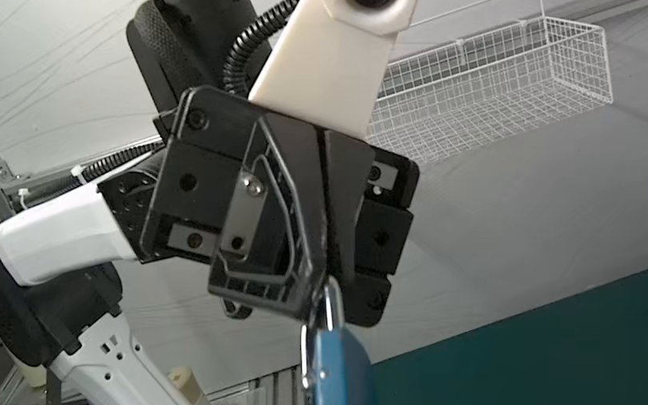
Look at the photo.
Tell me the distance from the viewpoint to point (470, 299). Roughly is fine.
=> 857 mm, roughly.
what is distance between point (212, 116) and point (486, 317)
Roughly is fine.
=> 766 mm or so.
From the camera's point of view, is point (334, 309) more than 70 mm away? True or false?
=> True.
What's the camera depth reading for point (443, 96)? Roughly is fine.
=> Estimated at 723 mm.
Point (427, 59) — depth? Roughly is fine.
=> Close to 703 mm.
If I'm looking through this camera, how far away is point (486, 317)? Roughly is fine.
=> I'd say 871 mm.
